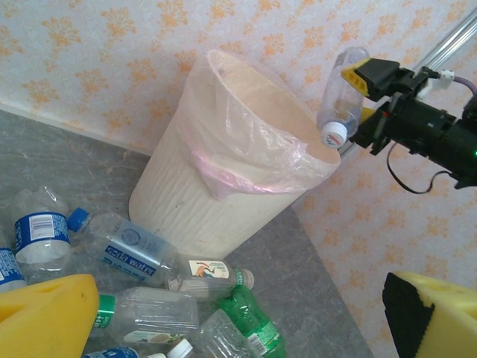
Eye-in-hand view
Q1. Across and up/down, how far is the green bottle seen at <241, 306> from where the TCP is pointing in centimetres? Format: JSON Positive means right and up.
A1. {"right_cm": 0.5, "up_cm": -31.2}

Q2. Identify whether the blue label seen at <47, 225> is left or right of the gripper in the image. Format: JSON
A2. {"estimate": "left"}

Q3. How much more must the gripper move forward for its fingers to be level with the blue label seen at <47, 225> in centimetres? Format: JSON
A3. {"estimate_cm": 22.1}

